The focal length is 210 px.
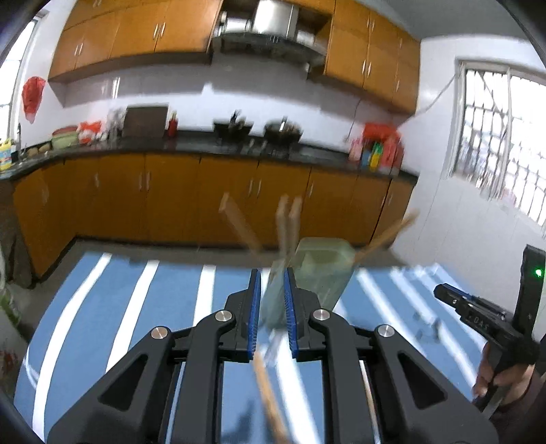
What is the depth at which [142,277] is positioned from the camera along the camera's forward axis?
368mm

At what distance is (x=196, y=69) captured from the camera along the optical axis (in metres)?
1.377

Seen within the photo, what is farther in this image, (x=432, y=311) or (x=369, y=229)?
(x=369, y=229)

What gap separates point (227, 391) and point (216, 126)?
5.025 feet

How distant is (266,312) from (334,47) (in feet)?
6.062

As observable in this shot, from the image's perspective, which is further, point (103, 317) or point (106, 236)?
point (106, 236)

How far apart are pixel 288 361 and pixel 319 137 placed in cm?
196.5

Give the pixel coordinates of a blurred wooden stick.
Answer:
[269,403]

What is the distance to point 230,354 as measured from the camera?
6.3cm

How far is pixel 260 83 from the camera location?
155.9 centimetres

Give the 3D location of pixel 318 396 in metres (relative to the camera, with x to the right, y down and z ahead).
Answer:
(0.066, 0.250, 0.218)

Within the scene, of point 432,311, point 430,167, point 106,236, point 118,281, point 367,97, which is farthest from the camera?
point 367,97

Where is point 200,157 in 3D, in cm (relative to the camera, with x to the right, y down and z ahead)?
(-44.7, -40.0, 122.0)

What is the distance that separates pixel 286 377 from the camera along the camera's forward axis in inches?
9.73

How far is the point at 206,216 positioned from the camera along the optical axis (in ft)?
4.632

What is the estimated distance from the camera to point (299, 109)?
1.735 m

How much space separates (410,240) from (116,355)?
2247 millimetres

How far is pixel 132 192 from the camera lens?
1.194 meters
